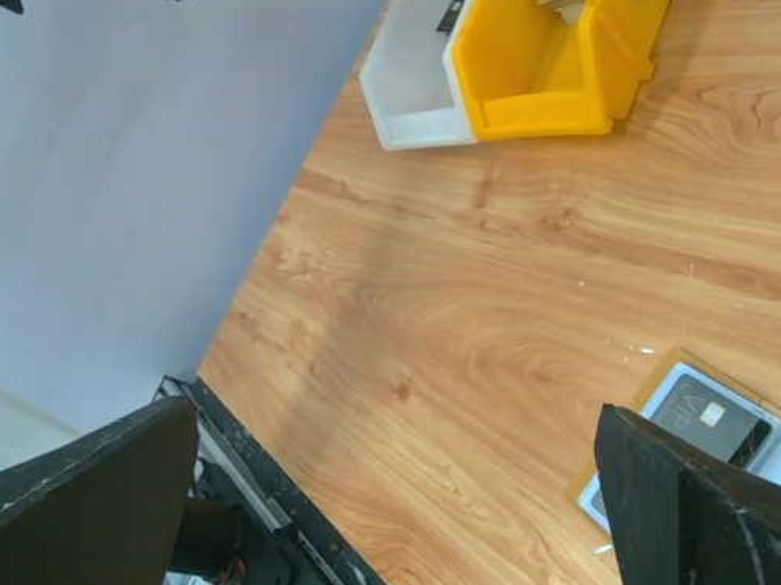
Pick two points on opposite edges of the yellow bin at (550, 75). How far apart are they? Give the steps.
Physical size: about 13.5 cm
Edges: (454, 49), (650, 49)
Apparent size = 650 - 454 = 196 px
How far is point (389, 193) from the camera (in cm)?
63.3
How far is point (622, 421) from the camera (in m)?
0.129
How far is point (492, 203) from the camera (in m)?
0.525
